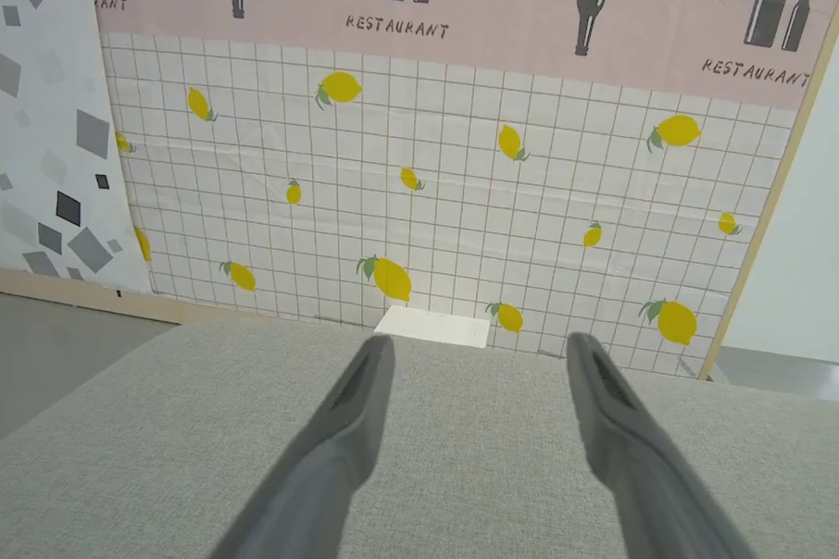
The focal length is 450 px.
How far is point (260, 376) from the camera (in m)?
0.371
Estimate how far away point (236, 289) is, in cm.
102.5
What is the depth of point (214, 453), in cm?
28.9
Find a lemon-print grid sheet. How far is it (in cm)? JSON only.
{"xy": [412, 195], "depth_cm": 87.1}
